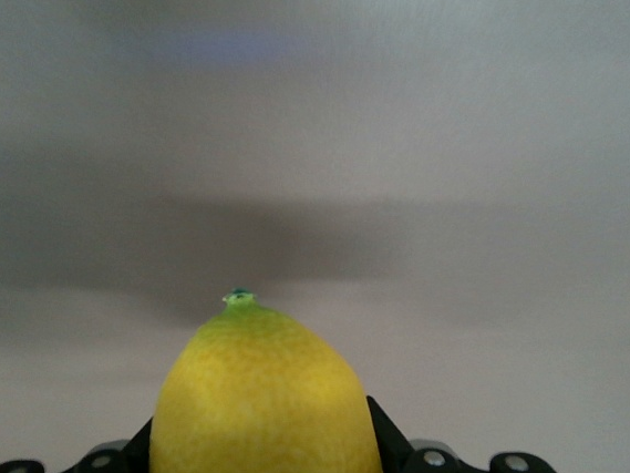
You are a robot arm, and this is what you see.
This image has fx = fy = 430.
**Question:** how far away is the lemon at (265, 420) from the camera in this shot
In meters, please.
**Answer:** Close to 0.095 meters.

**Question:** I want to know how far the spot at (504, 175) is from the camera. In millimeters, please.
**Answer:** The depth is 205 millimeters.

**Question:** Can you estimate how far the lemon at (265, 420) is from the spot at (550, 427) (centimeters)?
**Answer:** They're about 29.7 centimeters apart.

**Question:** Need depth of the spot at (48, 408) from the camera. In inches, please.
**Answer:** Depth: 10.3 inches.

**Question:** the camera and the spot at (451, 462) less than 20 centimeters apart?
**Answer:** yes

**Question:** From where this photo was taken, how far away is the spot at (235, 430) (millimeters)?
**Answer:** About 93 millimeters from the camera.

